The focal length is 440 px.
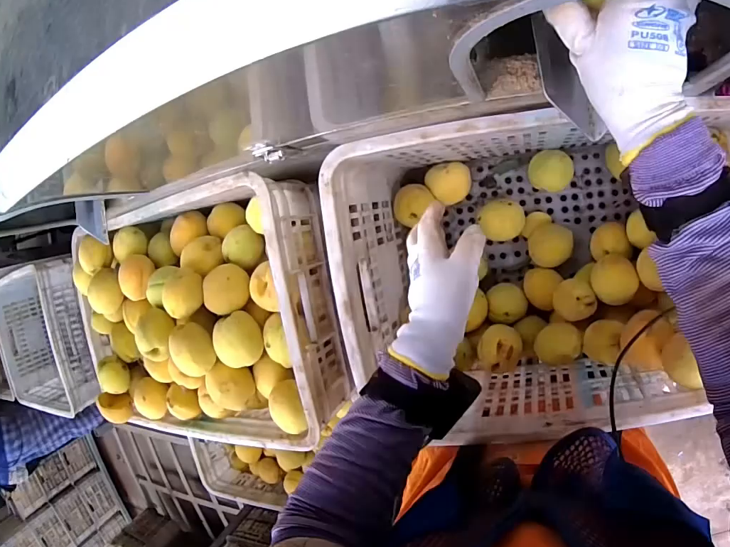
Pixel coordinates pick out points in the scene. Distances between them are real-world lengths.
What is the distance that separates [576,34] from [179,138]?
0.568m

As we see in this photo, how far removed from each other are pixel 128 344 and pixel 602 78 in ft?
2.576

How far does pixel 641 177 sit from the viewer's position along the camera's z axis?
8.50 inches

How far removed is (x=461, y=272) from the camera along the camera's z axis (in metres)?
0.384

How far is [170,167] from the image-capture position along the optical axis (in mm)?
624

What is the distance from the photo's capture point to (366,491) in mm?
335

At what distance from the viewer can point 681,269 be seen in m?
0.214

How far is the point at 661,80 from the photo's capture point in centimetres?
19.5

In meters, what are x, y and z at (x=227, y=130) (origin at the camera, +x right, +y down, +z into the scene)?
(-0.206, -0.194, 0.581)

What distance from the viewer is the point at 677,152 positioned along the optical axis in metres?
0.196

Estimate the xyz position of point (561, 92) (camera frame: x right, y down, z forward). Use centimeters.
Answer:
(14.7, -14.5, 29.9)

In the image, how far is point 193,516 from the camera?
1860mm

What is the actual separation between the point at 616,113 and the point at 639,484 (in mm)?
260

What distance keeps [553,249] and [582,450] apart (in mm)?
343

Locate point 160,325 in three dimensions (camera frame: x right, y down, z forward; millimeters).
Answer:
(-305, 73, 587)

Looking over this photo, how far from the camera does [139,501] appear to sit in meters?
2.118
